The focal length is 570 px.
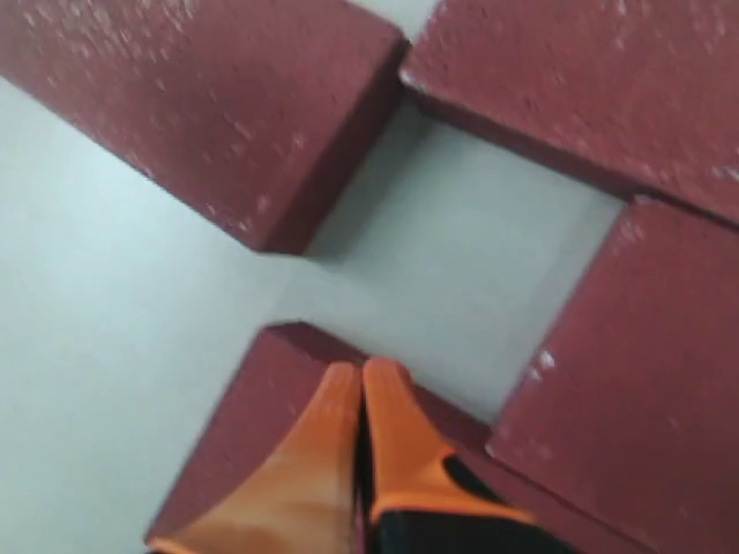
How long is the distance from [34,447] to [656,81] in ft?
1.23

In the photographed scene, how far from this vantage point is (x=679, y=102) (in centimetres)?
21.0

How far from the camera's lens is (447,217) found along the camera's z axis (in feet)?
0.92

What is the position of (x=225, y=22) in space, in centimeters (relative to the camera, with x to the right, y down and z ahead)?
(-6.1, -10.0, 24.7)

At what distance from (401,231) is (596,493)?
0.464 feet

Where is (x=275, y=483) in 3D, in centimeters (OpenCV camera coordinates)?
(-1.2, 2.9, 7.3)

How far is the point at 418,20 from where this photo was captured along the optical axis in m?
0.29

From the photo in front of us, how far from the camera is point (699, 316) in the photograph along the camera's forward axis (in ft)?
0.67

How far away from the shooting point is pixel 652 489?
0.21 metres

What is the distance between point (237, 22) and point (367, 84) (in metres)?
0.07

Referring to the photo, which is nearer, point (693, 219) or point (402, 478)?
point (402, 478)

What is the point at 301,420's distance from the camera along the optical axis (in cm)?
9.0

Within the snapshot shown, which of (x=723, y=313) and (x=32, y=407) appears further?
(x=32, y=407)

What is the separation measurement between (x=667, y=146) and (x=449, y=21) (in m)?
0.10

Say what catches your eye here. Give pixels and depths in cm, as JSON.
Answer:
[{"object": "loose brick", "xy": [219, 104], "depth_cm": 24.8}]

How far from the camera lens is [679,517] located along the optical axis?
20.5 centimetres

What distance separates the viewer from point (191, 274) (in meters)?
0.32

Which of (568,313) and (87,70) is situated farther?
(87,70)
